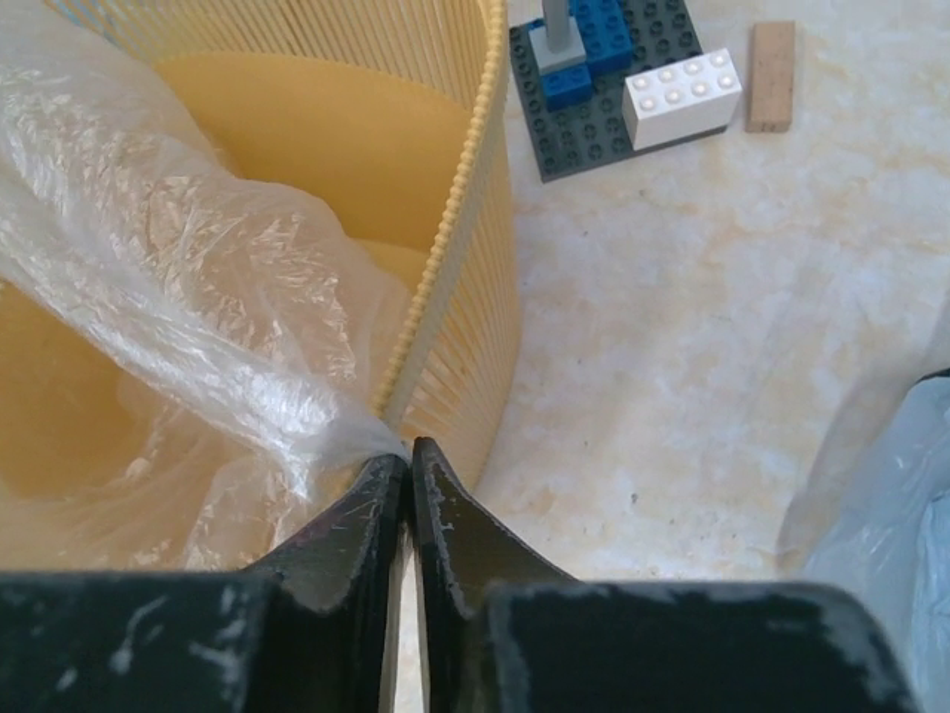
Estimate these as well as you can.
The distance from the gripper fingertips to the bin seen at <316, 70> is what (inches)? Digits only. 7.2
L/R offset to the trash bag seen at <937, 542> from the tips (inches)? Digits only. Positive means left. -10.3
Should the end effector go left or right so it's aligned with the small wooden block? right
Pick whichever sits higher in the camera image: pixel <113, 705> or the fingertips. The fingertips.
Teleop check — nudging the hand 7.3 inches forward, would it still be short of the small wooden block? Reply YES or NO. YES.
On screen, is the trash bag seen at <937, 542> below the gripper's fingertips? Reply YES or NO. YES.
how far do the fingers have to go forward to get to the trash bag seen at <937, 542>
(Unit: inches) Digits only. 2.2
